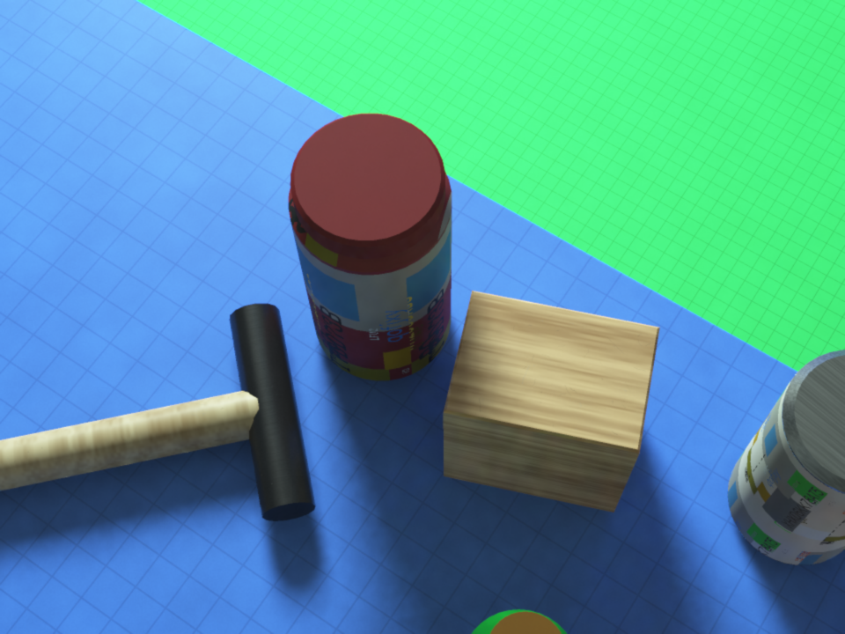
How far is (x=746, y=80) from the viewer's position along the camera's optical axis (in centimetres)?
172.0

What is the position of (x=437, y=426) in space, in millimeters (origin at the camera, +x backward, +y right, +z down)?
(-656, 8, 57)

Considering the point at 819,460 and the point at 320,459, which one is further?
the point at 320,459

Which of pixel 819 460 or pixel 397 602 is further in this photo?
pixel 397 602

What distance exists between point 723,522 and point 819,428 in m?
0.123

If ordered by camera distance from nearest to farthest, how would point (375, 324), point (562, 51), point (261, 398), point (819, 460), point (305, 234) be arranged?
point (819, 460), point (305, 234), point (375, 324), point (261, 398), point (562, 51)

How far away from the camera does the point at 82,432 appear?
632 mm

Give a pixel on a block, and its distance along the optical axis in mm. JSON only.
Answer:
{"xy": [547, 401], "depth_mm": 560}

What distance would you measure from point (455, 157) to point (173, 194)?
986 millimetres

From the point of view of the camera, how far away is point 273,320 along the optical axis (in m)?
0.659

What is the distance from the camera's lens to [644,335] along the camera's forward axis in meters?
0.573

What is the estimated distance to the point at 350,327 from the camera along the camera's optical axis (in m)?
0.604

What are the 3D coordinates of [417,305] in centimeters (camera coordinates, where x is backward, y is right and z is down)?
(-59.2, -0.2, -0.5)

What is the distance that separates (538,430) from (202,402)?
18.3 cm

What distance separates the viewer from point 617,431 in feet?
1.817

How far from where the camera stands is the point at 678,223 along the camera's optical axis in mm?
1629

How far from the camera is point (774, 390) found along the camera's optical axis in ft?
2.171

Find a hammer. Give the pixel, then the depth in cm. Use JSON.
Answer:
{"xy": [194, 427], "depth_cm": 63.3}

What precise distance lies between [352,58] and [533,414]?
1.262 metres
